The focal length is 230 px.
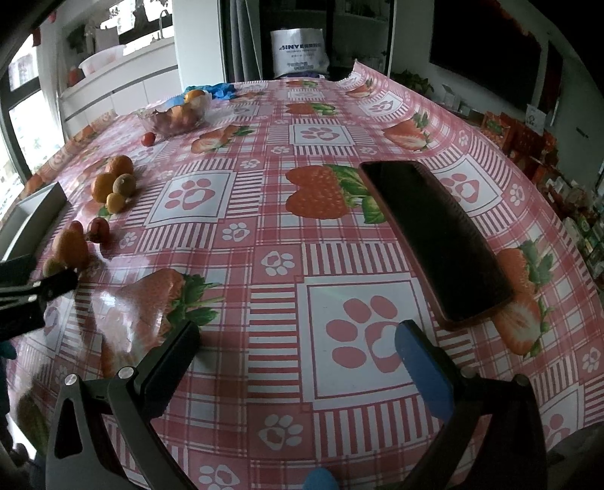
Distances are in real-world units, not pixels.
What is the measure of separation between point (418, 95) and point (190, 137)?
12.87 inches

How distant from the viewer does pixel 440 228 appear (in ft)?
0.473

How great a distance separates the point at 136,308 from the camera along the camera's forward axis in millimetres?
117

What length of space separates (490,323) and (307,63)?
4.696ft

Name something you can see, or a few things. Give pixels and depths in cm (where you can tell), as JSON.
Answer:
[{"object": "pink checked oilcloth", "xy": [340, 241], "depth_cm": 15.0}, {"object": "dark television screen", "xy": [487, 53]}, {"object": "white basin", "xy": [102, 57]}]

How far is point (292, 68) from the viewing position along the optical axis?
0.987 m

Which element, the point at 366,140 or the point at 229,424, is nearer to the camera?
the point at 229,424

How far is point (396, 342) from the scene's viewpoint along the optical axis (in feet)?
0.345

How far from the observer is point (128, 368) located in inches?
2.50

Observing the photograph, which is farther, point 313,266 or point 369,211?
point 369,211

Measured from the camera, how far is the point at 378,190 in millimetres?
171

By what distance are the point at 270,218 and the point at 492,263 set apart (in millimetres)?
167

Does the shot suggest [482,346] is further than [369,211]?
No

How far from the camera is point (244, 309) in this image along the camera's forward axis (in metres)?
0.121

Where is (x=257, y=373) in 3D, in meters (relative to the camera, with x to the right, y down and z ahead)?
(-0.019, 0.055, 0.100)

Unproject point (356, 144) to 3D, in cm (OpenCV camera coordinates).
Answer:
(7.0, -13.2, 24.2)

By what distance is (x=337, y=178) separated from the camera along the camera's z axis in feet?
0.640

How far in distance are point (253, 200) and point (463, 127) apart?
0.231 m
